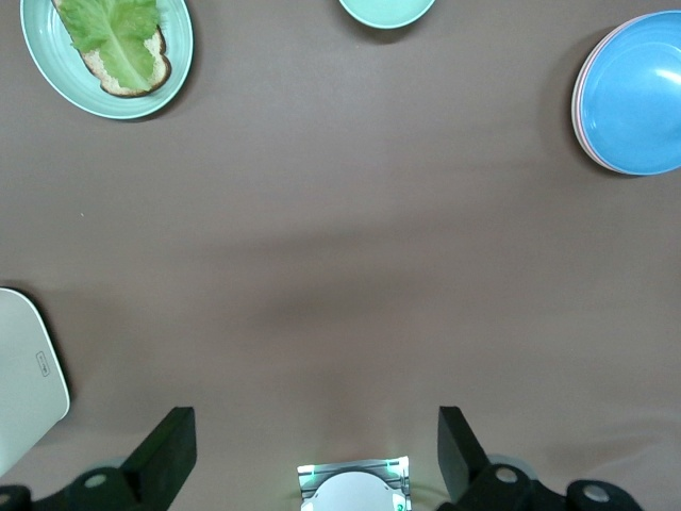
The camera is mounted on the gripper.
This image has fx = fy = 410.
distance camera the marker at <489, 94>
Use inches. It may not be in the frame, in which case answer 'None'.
None
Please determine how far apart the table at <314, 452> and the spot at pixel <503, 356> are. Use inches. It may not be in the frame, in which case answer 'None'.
roughly 14.2 in
